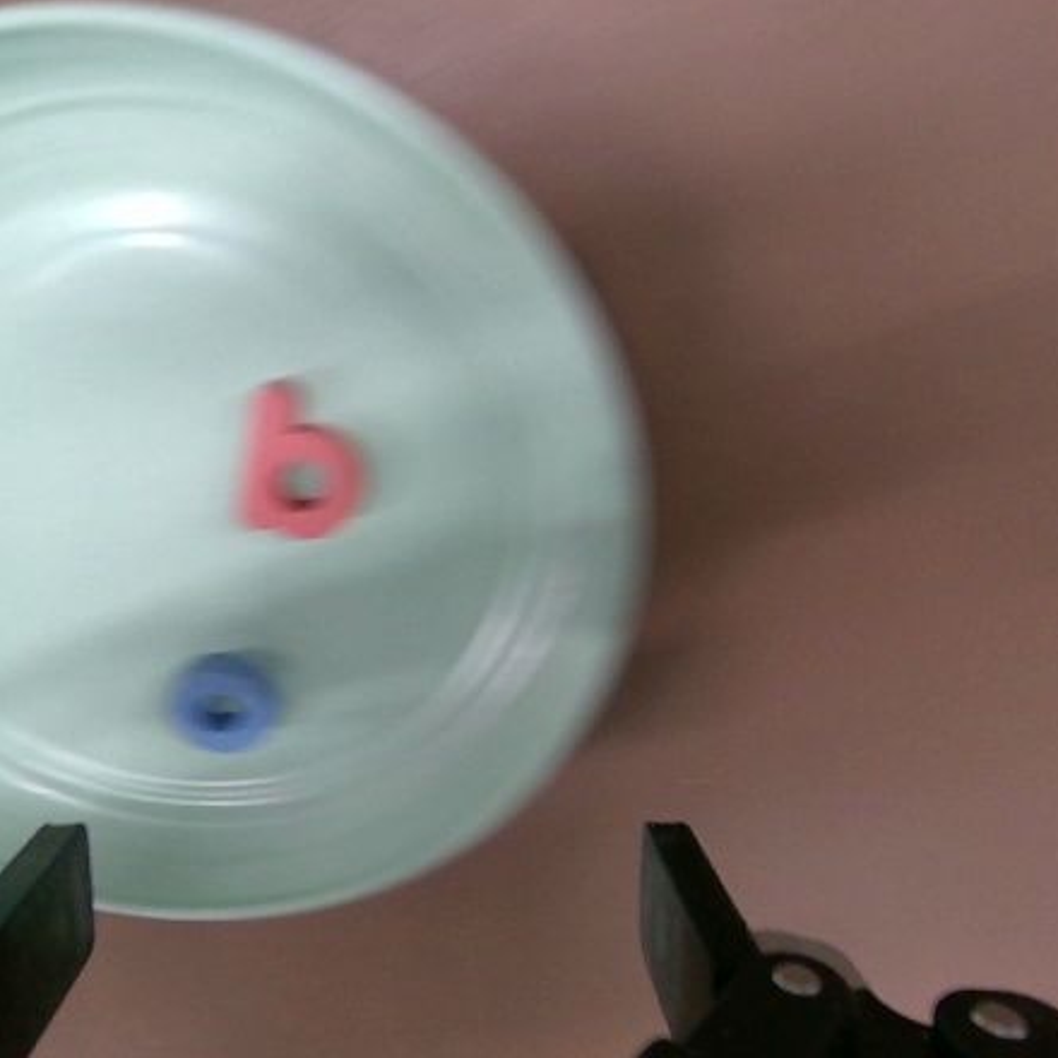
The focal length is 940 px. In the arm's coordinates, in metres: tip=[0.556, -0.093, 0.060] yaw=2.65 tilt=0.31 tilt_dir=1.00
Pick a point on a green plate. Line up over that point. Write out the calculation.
Green plate: pixel (150, 470)
Where the gripper would land: (389, 658)
Offset right in the picture ≈ -0.051 m
Offset up in the picture ≈ 0.047 m
Picture right, in the arm's axes = (cos(yaw), sin(yaw)) = (cos(2.65), sin(2.65)) = (-0.882, 0.472)
Picture up, in the arm's axes = (-sin(yaw), cos(yaw)) = (-0.472, -0.882)
Move = offset right × picture right + offset up × picture up = -0.051 × (-0.882, 0.472) + 0.047 × (-0.472, -0.882) = (0.023, -0.066) m
Target = tip + move = (0.556, -0.093) + (0.023, -0.066) = (0.579, -0.159) m
Length of the move = √(0.023² + (-0.066)²) = 0.070 m
Lined up already (within 0.02 m)? 0.070 ≥ 0.02, so no
